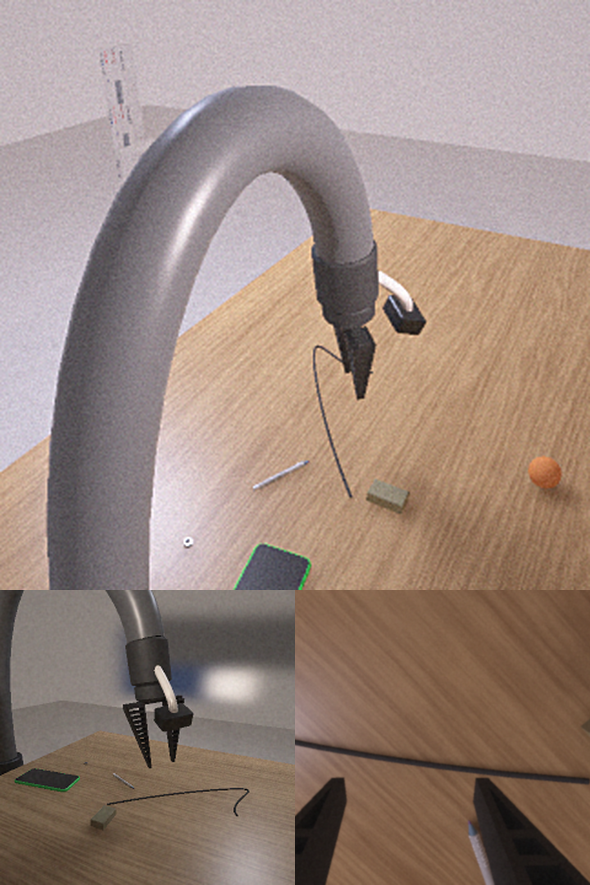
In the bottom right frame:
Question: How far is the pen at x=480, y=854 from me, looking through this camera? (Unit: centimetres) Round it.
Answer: I'd say 22 centimetres.

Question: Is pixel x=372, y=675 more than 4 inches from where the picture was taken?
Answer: Yes

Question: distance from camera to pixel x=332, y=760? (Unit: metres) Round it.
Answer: The camera is 0.21 metres from pixel x=332, y=760.

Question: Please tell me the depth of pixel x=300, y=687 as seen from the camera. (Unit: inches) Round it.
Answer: Depth: 8 inches.

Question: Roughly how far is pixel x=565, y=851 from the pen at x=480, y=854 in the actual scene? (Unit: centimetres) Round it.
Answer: I'd say 6 centimetres.

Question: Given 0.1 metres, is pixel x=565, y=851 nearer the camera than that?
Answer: No

